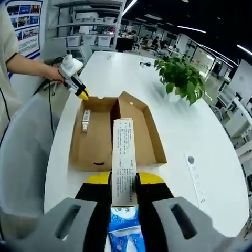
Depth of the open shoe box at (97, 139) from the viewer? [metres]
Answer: 0.420 meters from the camera.
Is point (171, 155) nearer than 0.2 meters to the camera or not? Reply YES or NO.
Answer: NO
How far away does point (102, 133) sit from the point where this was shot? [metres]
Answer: Around 0.444 meters.
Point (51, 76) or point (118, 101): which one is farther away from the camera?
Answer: Point (118, 101), it's more distant.
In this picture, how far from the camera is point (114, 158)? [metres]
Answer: Somewhere near 0.120 meters.
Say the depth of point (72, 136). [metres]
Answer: It's about 0.405 meters away.
